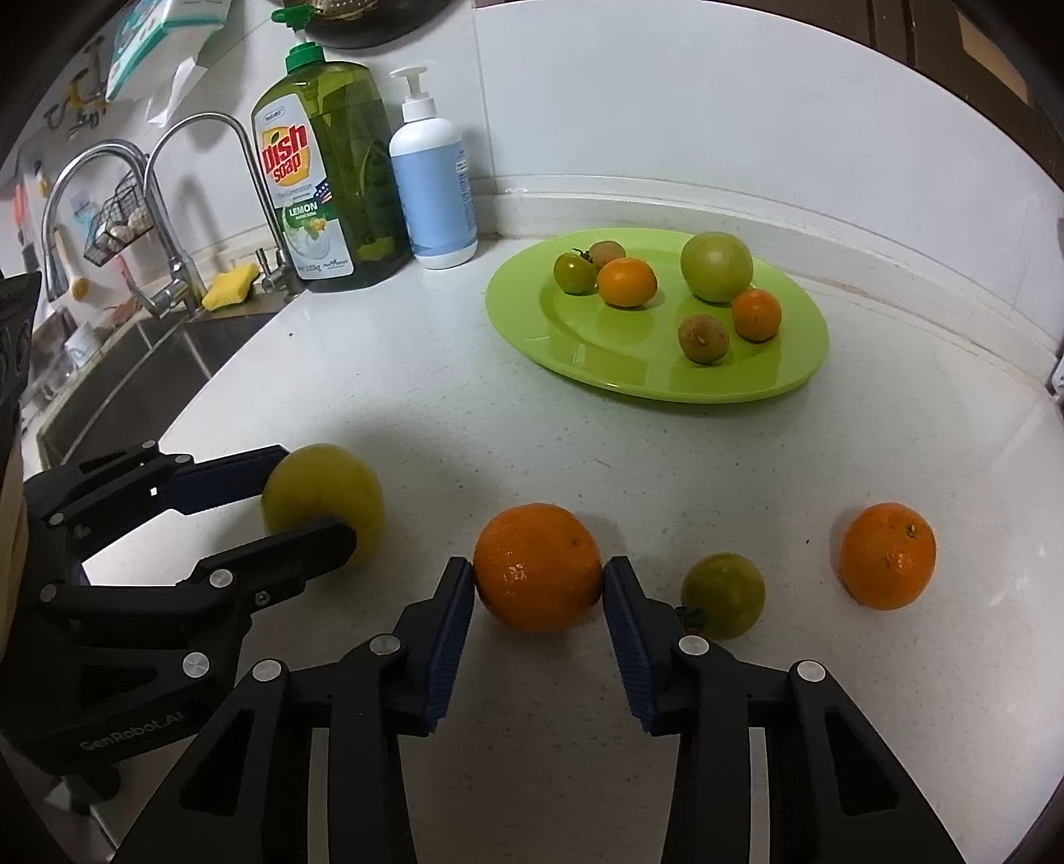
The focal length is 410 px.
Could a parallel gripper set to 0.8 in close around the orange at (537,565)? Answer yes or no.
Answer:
no
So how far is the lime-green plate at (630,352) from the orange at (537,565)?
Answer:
Approximately 0.144 m.
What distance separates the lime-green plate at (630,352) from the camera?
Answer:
The lime-green plate at (630,352) sits about 0.212 m away.
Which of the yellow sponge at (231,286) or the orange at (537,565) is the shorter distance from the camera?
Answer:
The orange is nearer.
